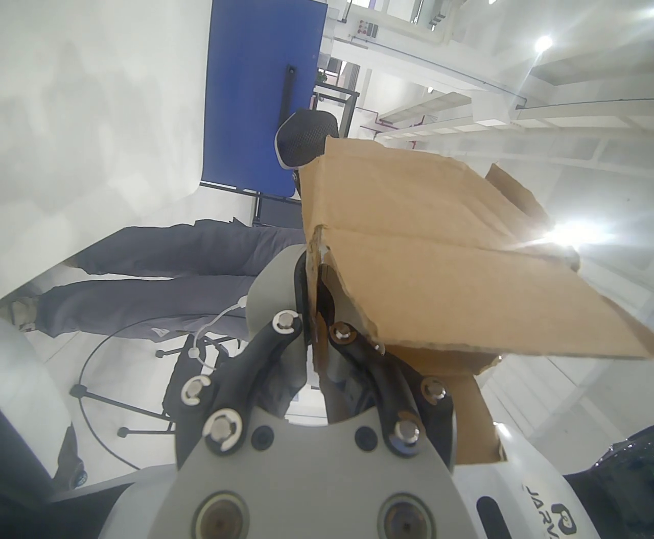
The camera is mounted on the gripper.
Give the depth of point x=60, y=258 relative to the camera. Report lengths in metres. 0.201
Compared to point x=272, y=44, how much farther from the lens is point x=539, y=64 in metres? 3.811
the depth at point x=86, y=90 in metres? 0.190
